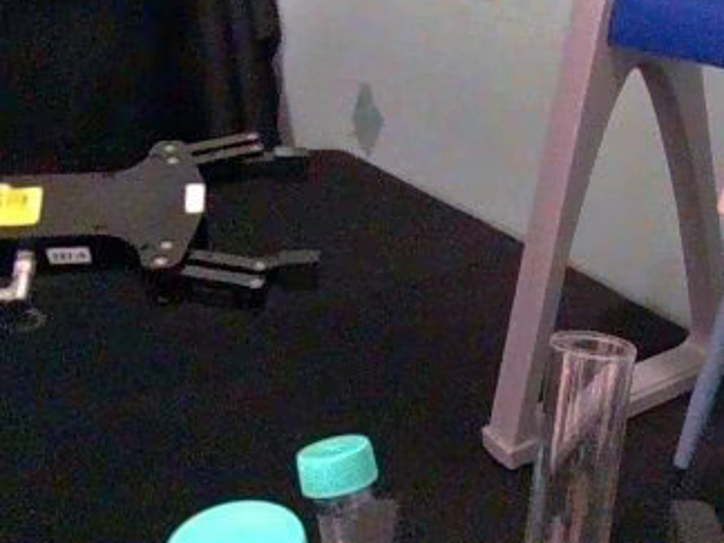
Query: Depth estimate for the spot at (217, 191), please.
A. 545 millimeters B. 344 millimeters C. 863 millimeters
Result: C
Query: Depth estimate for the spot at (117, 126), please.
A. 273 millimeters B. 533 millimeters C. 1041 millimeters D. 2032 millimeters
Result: C
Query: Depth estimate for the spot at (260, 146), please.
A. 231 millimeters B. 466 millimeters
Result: B
